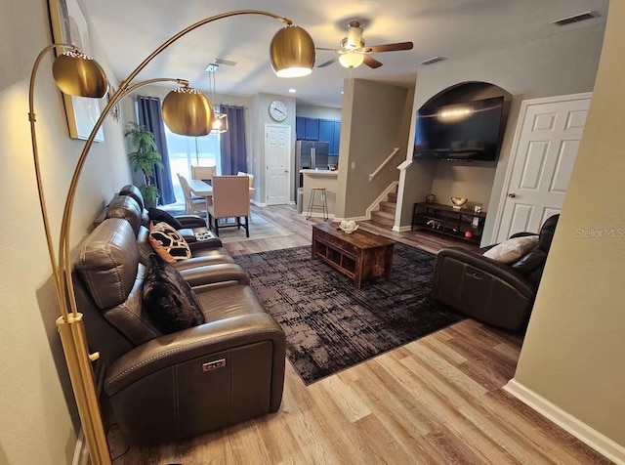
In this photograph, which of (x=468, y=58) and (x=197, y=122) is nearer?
(x=197, y=122)

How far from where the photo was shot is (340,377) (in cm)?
183

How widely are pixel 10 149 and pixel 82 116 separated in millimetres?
1128

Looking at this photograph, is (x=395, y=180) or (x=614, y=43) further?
(x=395, y=180)

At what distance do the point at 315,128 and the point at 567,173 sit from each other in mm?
6005

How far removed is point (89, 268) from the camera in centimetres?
109

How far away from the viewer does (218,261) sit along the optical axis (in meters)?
2.27

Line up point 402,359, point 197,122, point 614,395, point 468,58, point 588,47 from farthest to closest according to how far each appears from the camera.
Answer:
point 468,58 > point 588,47 > point 402,359 > point 614,395 > point 197,122

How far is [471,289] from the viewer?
7.91 feet

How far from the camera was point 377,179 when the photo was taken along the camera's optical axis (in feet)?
19.8

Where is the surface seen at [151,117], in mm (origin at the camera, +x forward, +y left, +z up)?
(6285, 3577, 2555)

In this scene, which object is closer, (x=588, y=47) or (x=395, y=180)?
(x=588, y=47)

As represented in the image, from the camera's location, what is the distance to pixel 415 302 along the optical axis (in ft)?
9.09

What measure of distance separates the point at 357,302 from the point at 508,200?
9.08ft

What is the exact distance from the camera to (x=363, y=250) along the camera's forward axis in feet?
9.61

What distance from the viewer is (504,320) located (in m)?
2.25

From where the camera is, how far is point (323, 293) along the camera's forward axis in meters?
2.89

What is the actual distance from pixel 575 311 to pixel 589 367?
0.94 feet

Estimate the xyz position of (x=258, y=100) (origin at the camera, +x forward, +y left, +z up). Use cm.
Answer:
(666, 128, 312)

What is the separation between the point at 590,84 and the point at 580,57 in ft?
1.07

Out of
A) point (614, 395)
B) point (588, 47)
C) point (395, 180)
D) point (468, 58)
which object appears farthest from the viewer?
point (395, 180)

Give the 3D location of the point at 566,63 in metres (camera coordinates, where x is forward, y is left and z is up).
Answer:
(3.20, -2.88, 1.92)

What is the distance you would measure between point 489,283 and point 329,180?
4.28m
